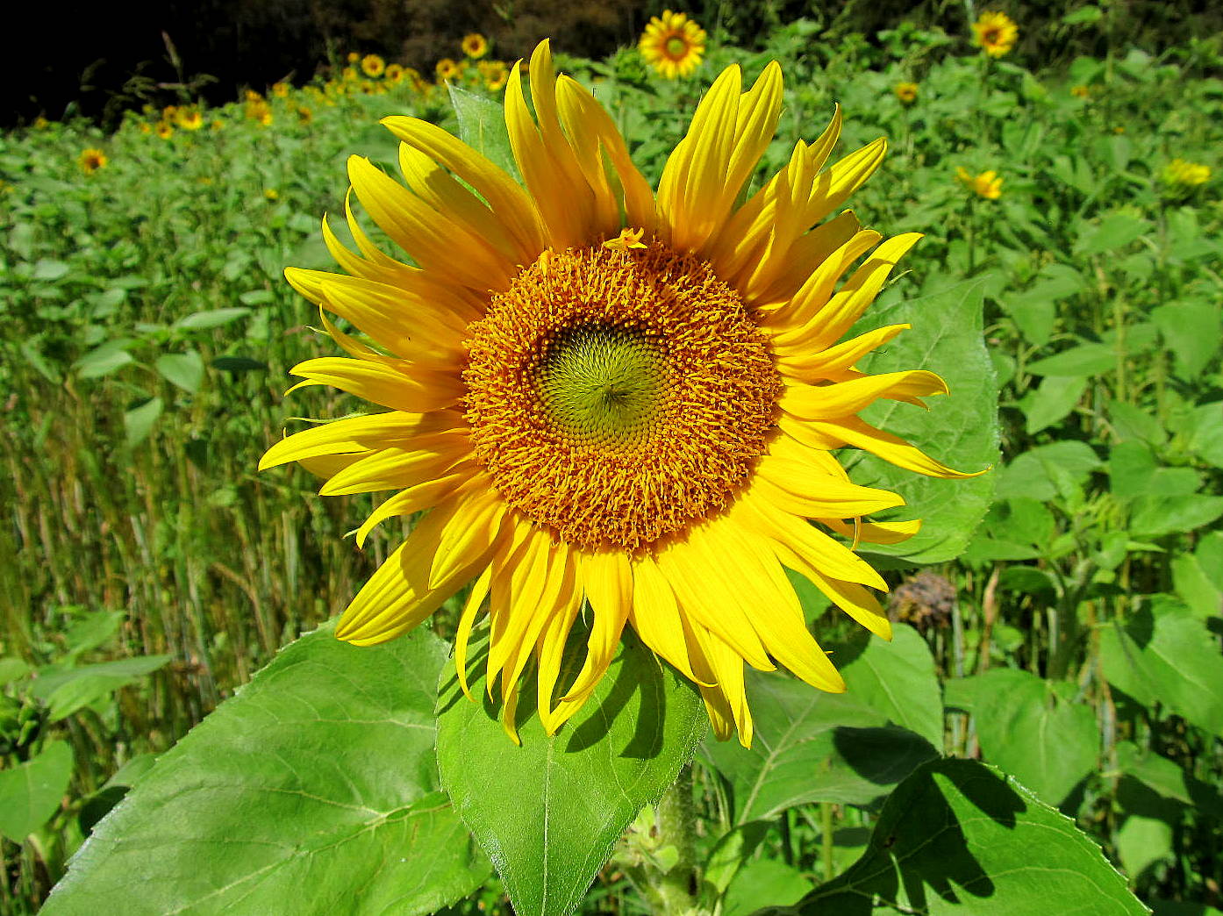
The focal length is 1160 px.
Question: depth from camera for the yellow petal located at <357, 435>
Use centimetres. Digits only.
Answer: 35.1

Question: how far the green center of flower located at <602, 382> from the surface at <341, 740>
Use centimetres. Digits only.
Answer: 14.6

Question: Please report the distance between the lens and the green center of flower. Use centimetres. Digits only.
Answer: 40.1

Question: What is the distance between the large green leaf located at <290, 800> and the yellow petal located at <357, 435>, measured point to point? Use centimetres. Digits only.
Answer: 11.6

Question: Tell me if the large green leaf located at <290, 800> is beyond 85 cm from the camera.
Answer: No

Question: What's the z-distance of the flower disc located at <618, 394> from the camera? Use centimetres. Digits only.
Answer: 40.4

